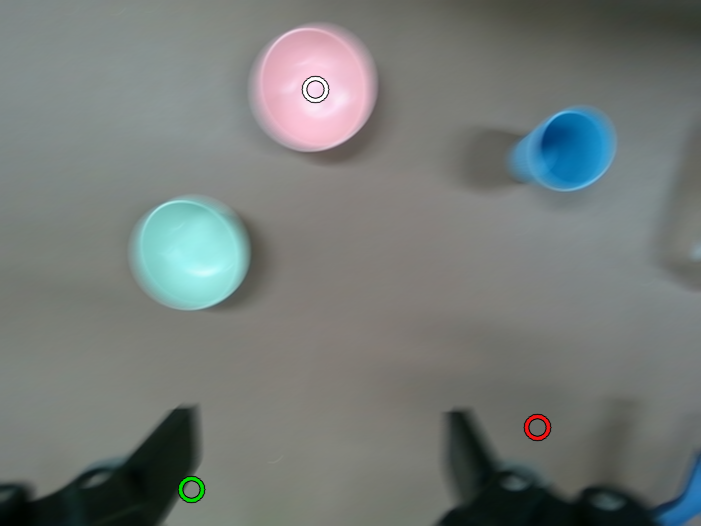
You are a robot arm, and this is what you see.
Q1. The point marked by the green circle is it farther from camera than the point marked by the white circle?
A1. yes

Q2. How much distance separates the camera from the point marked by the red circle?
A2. approx. 59.3 centimeters

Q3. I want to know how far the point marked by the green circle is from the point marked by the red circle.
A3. approx. 50.6 centimeters

